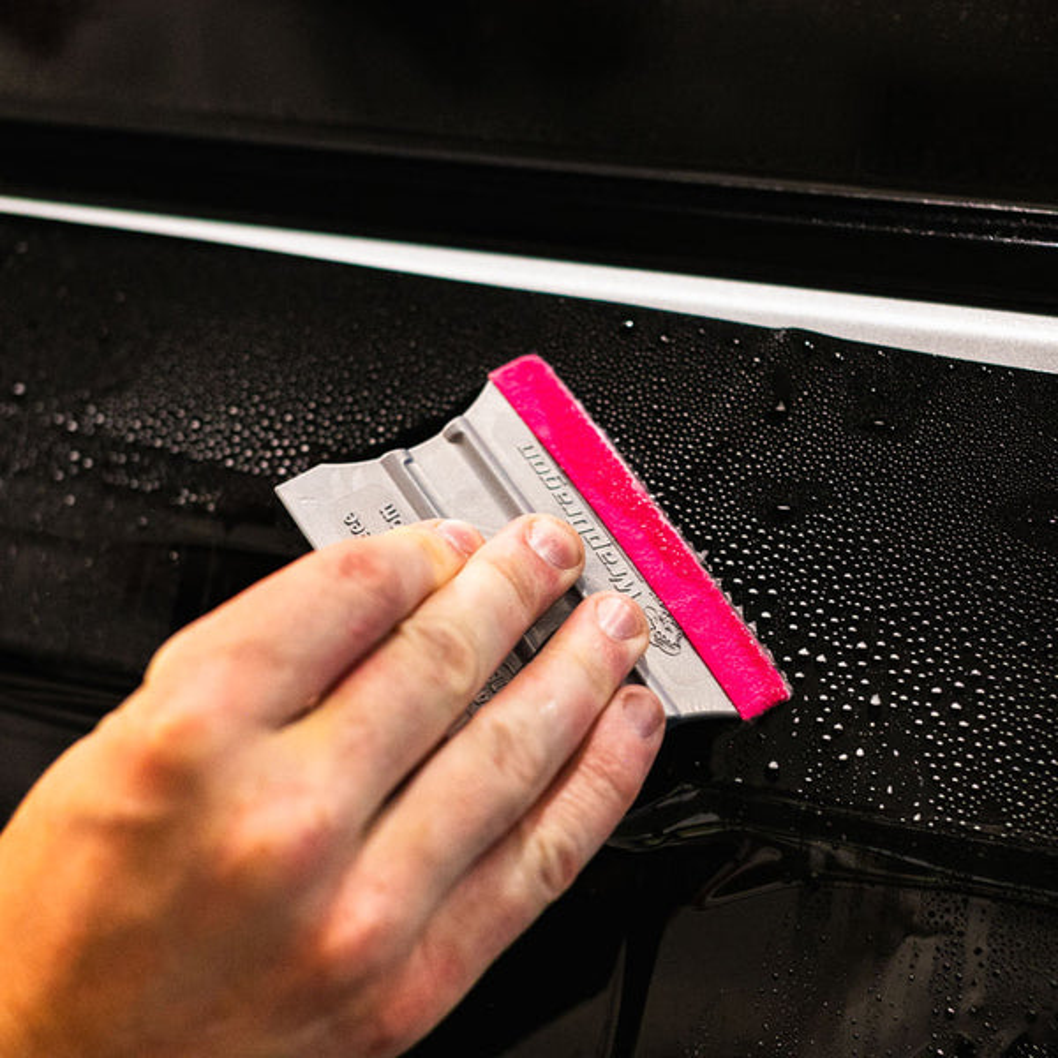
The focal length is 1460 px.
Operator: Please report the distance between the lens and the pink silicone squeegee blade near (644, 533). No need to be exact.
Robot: 0.32 metres.
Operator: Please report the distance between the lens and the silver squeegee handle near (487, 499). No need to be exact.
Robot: 0.33 metres.
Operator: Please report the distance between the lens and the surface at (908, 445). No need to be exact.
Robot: 0.33 metres.
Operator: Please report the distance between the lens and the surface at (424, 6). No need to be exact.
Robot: 0.38 metres.
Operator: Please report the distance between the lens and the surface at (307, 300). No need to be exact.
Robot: 0.37 metres.
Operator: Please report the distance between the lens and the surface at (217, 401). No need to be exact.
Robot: 0.36 metres.
